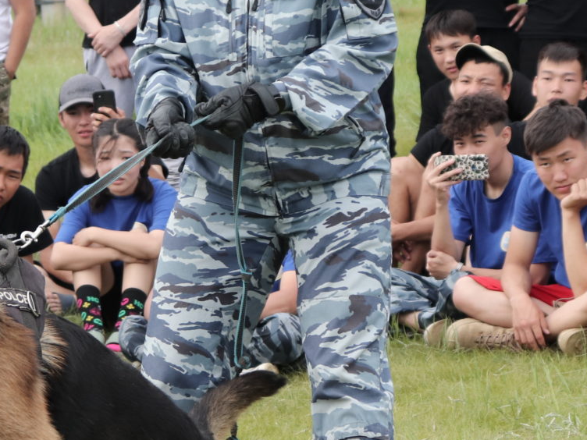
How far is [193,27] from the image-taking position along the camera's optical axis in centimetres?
383

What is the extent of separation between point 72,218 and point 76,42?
353 inches

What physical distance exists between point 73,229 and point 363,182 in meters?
3.73

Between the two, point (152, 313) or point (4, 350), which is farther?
point (152, 313)

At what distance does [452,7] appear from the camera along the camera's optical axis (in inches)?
319

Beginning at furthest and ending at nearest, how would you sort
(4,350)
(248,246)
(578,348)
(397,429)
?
1. (578,348)
2. (397,429)
3. (248,246)
4. (4,350)

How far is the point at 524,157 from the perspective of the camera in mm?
7315

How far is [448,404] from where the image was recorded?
5.68 m

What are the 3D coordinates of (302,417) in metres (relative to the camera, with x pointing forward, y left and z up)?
(5.66, -0.03, -0.82)

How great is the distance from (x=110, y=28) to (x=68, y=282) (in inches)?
64.6

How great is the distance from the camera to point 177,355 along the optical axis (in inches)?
153

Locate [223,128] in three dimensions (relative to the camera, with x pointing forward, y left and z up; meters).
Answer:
(3.52, 0.18, 0.24)

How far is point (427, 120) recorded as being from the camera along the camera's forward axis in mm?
8088

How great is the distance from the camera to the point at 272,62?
375 cm

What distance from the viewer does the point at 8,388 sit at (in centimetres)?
321

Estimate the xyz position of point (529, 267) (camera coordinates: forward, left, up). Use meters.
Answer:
(6.77, -1.14, -0.23)

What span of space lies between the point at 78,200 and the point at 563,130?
3.65m

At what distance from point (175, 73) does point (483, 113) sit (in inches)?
131

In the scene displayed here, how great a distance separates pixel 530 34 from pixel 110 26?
248 cm

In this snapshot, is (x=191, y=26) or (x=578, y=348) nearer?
(x=191, y=26)

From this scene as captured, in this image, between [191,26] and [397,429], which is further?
[397,429]

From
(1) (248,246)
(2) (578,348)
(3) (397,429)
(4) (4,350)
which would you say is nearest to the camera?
(4) (4,350)

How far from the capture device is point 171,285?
3.84m
